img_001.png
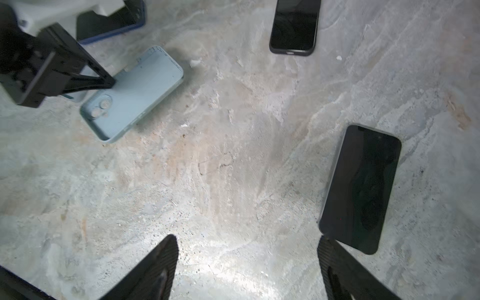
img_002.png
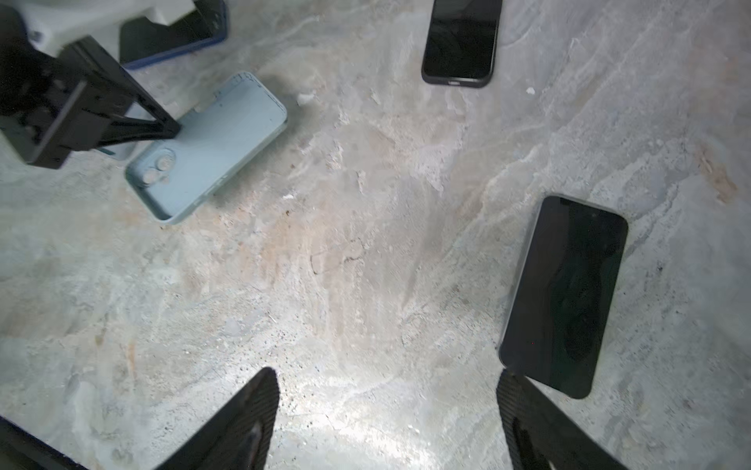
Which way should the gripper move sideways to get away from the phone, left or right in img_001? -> left
